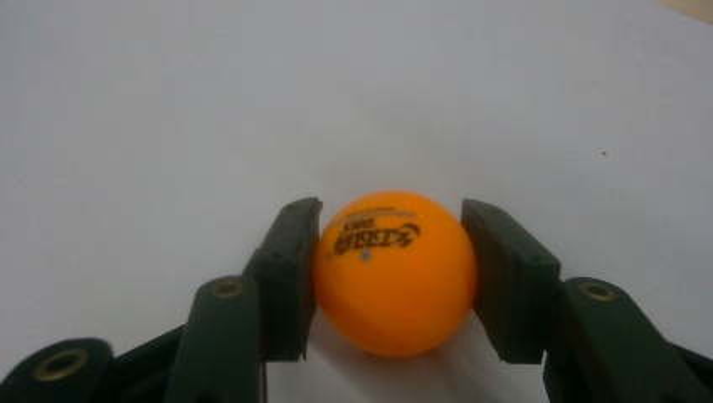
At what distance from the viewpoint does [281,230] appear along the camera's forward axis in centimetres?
8.1

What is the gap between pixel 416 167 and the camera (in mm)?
137

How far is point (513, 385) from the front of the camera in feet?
0.331

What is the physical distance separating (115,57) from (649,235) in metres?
0.228

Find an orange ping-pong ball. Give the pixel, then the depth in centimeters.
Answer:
(390, 271), 6.8 centimeters

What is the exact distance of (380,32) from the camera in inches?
6.97

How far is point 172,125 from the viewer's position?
0.479 ft

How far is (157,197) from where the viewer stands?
13.0 cm

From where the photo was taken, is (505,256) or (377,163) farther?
(377,163)

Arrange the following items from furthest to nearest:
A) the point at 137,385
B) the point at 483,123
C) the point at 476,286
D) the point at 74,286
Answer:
the point at 483,123, the point at 74,286, the point at 476,286, the point at 137,385

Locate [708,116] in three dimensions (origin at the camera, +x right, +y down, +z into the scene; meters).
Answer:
(0.148, -0.035, 0.152)

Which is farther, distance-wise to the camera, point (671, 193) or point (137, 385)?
point (671, 193)

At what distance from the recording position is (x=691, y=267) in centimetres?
11.9

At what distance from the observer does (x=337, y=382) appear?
0.101 meters

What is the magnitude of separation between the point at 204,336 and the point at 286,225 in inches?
1.33

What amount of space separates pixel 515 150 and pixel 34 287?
0.171 meters

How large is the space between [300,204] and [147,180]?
7.2 cm

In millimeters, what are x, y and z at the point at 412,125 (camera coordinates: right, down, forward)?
(23, -31, 148)
